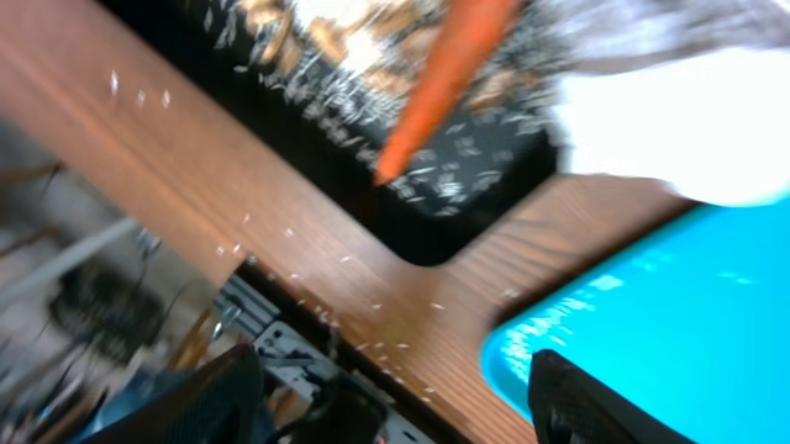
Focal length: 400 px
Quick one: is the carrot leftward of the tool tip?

No

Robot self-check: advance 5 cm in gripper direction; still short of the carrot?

Yes

